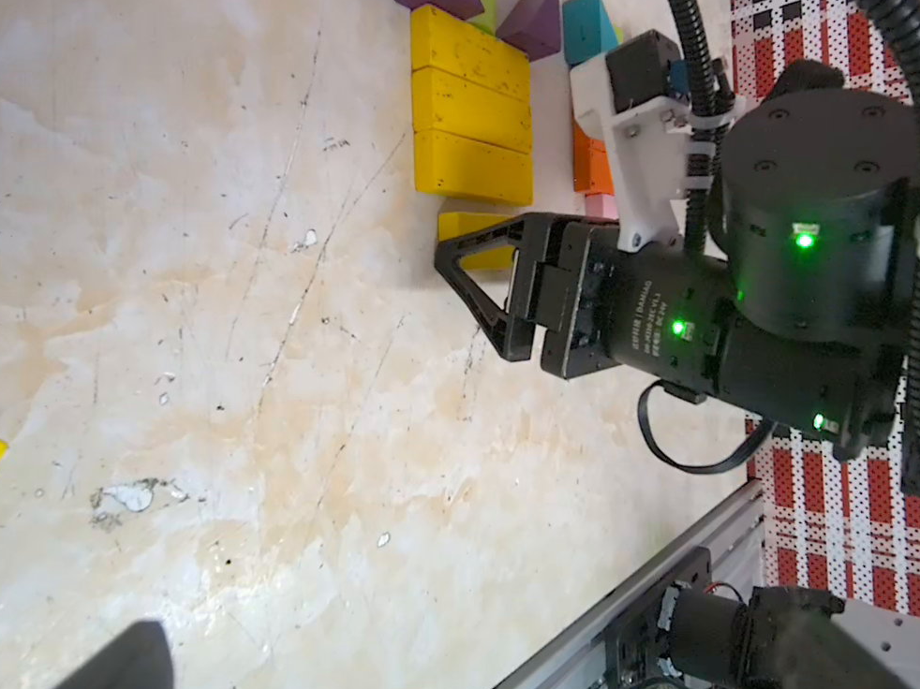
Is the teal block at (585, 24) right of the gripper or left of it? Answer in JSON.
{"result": "right"}

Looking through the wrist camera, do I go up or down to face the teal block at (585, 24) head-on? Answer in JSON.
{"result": "up"}

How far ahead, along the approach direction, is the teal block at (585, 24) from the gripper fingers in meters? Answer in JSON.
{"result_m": 0.411}

